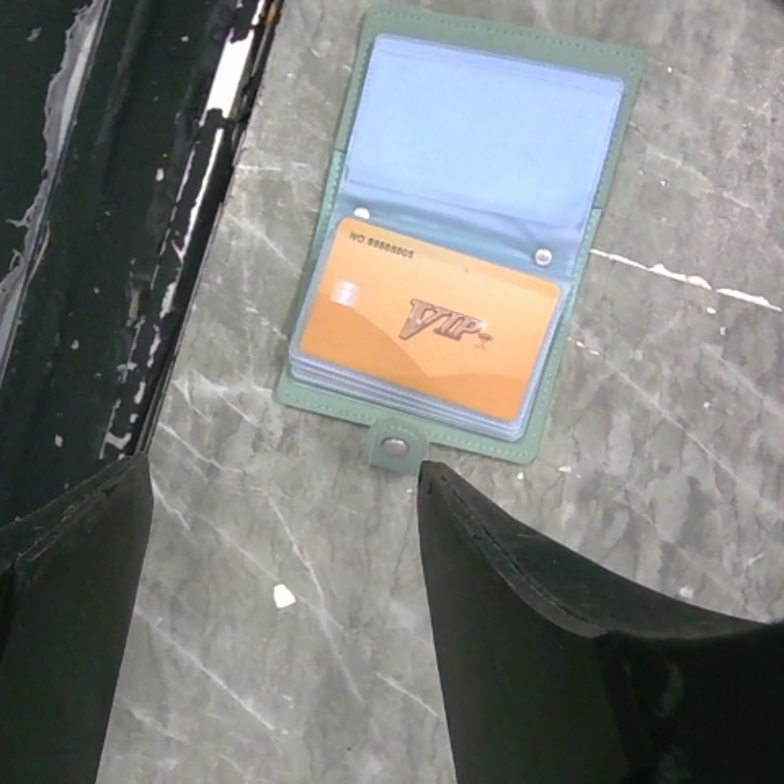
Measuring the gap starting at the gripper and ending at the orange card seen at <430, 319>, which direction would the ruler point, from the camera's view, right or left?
right
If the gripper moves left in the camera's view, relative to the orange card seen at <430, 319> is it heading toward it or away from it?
away from it
